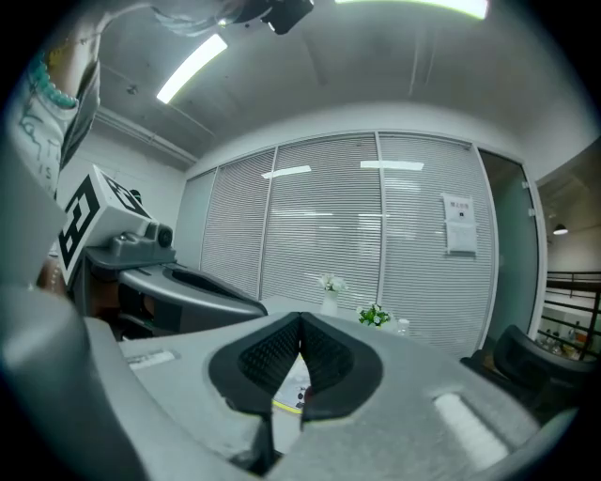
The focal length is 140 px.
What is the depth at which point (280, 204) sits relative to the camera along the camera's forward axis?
1.446 metres

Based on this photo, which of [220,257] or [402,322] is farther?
[220,257]

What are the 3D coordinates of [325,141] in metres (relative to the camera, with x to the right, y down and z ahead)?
(0.258, -1.087, 1.375)

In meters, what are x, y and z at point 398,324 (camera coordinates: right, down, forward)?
(0.359, 0.317, 0.420)

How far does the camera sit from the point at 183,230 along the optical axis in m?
2.098

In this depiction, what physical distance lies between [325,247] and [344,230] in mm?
220

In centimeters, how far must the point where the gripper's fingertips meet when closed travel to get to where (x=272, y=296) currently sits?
137.8

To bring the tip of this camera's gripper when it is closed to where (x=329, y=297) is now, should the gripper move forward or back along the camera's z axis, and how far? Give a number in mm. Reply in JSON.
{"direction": "forward", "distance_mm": 574}

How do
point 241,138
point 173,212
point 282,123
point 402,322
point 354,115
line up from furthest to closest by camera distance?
1. point 173,212
2. point 241,138
3. point 282,123
4. point 354,115
5. point 402,322

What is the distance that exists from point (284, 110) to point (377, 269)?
2378 millimetres

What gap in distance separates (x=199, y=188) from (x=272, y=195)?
64.27 inches

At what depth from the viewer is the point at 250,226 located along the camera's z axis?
1546 millimetres

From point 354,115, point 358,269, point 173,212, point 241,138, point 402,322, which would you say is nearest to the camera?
point 402,322

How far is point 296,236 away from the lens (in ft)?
4.399

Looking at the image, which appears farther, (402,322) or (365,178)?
(365,178)

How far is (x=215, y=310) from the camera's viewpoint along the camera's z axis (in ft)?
0.240

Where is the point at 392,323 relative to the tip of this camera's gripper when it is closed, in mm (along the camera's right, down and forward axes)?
(609, 506, 655)

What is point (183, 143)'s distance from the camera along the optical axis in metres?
2.061

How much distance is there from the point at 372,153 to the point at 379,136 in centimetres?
25.0

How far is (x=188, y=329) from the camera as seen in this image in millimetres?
61

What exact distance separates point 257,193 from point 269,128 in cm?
102.8

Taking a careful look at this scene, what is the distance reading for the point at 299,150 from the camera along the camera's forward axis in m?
1.472

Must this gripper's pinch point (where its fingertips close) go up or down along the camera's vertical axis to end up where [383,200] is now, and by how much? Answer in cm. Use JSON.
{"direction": "up", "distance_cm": 38.5}

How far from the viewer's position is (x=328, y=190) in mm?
1290

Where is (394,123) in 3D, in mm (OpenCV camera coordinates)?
(997, -1246, 1101)

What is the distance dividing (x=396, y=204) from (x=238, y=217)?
5.552ft
